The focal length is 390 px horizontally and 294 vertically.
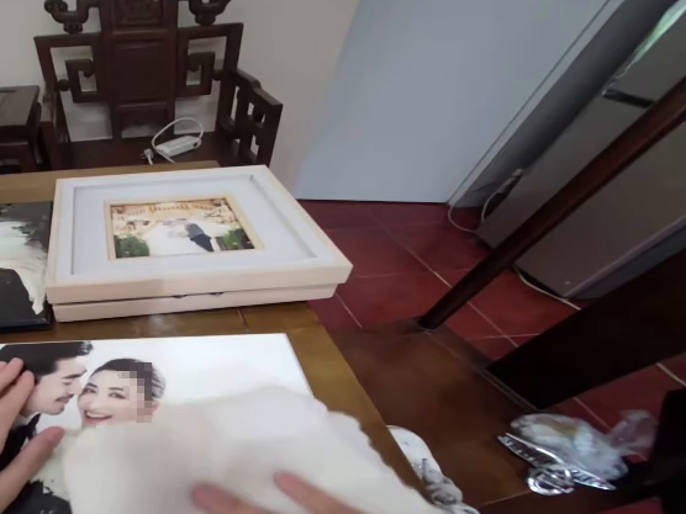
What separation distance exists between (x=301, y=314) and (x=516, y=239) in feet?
1.446

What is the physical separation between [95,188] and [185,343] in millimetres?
296

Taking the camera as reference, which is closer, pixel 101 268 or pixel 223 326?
pixel 101 268

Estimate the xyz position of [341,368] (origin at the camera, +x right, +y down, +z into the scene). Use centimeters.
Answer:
(0.6, 11.4, 33.8)

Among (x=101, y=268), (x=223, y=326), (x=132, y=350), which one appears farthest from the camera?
(x=223, y=326)

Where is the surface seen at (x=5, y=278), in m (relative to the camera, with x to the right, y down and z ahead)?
(-0.307, 0.009, 0.308)

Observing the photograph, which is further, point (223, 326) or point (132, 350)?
point (223, 326)

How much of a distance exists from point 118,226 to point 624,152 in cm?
54.7

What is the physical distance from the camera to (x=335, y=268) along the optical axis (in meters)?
0.377

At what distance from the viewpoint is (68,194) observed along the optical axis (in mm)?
407

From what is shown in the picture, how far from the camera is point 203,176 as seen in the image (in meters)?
0.521

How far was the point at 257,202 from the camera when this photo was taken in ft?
1.555

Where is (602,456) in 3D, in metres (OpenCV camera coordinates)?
(0.322, 0.355, 0.675)

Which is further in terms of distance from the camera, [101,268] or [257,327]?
[257,327]

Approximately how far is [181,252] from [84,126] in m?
1.205

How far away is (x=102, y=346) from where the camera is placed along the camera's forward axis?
0.265 m

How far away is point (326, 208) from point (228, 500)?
2181 mm

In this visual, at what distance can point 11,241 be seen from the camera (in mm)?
364

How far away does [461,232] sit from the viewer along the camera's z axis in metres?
2.428

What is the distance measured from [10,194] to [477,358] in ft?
2.813

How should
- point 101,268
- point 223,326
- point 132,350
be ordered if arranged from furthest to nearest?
point 223,326 > point 101,268 > point 132,350

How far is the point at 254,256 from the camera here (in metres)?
0.384

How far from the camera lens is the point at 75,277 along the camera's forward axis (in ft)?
0.922
